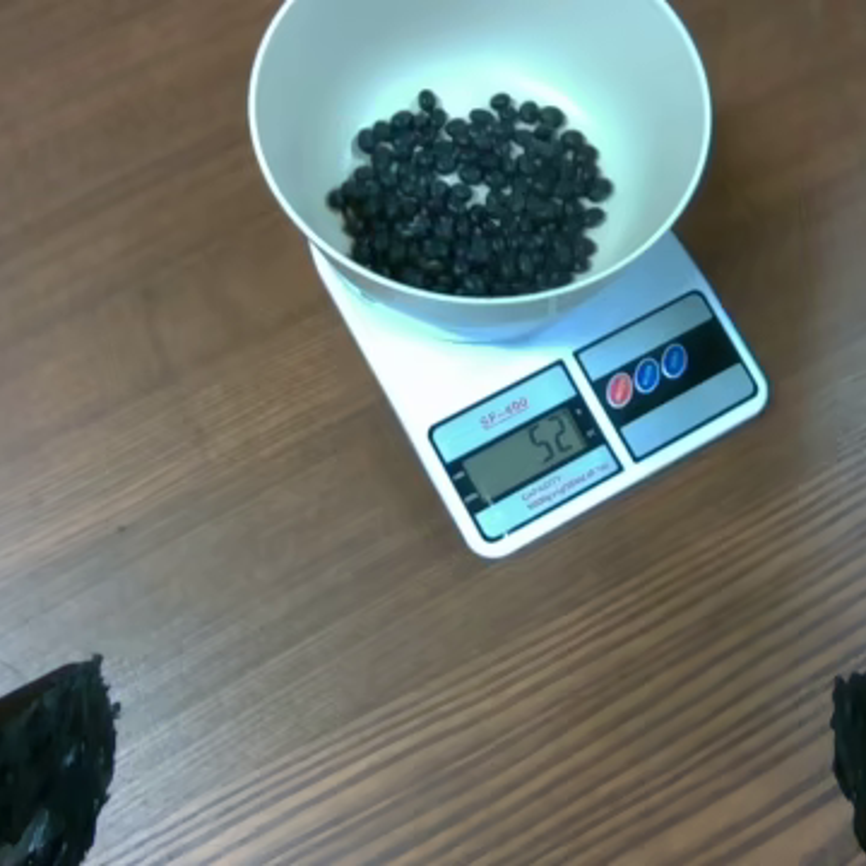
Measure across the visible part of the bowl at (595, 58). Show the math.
Actual span: about 15.7 cm
Opposite edges: (263, 170), (703, 170)
Span in pixels = 703 - 263 = 440 px
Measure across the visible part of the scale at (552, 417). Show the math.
Actual span: about 14.8 cm
Opposite edges: (398, 410), (686, 255)
Span in pixels = sqrt((686 - 398)^2 + (410 - 255)^2) = 327 px
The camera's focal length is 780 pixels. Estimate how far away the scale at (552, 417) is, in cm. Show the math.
Depth = focal length * actual span / span in pixels = 780 * 14.8 / 327 = 35.3 cm
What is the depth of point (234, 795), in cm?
30.7
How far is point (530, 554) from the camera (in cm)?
33.9
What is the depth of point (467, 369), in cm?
33.5
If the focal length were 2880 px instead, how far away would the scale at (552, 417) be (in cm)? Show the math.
Depth = focal length * actual span / span in pixels = 2880 * 14.8 / 327 = 130.3 cm
